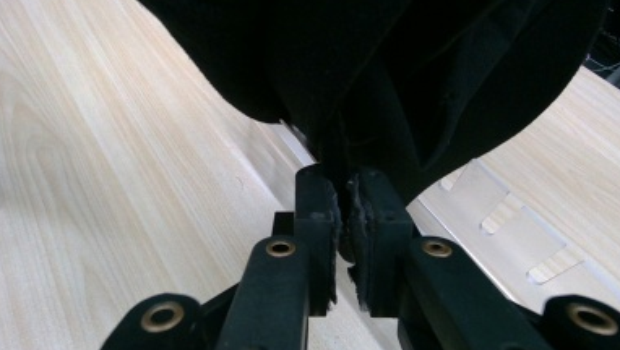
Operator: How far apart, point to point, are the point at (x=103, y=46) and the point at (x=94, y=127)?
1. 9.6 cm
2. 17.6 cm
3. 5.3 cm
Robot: 1.
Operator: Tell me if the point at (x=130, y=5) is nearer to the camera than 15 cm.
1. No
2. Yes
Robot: 1.
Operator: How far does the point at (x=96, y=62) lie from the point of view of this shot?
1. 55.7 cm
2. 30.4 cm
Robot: 2.
